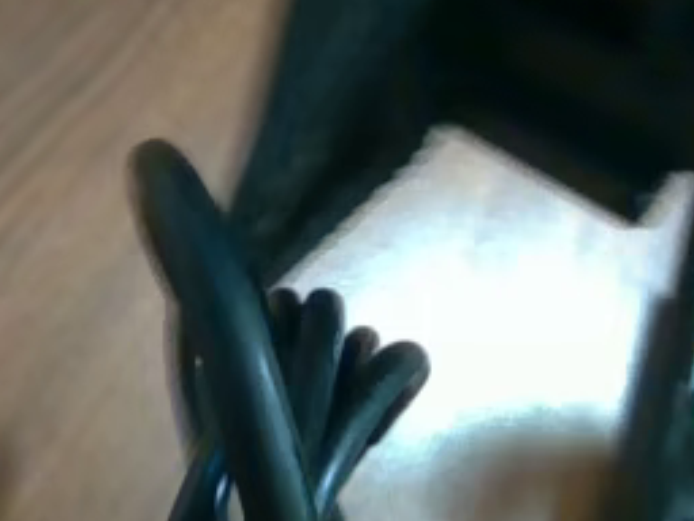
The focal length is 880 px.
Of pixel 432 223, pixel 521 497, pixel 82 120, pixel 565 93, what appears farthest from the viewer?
pixel 432 223

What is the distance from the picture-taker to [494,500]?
1.337 feet

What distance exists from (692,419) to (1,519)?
0.330 metres

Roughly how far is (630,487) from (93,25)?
1.130 feet

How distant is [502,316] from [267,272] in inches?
11.88

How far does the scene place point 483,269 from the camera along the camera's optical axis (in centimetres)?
45.7

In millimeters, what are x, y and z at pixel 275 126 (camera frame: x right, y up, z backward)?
(-13, 23, -153)

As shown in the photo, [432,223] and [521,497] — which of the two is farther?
[432,223]

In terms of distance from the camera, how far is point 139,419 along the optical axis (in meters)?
0.339

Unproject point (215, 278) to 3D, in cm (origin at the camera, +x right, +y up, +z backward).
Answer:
(-1.3, -0.2, -8.4)

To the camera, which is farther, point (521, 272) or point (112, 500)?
point (521, 272)

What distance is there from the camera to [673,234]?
542mm

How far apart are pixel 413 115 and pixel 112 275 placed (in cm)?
20.9

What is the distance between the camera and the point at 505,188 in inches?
19.14

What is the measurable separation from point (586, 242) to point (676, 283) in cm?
6.7

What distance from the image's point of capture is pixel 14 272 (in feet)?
1.104

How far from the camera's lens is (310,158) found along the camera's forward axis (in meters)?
0.158

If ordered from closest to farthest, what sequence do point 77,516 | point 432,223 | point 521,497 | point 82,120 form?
point 77,516 < point 82,120 < point 521,497 < point 432,223

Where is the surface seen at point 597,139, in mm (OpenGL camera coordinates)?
(48, 23, -174)

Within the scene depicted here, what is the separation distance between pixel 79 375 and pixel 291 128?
21.6cm

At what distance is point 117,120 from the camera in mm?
382

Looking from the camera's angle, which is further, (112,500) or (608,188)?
(112,500)

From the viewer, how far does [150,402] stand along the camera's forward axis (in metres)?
0.345
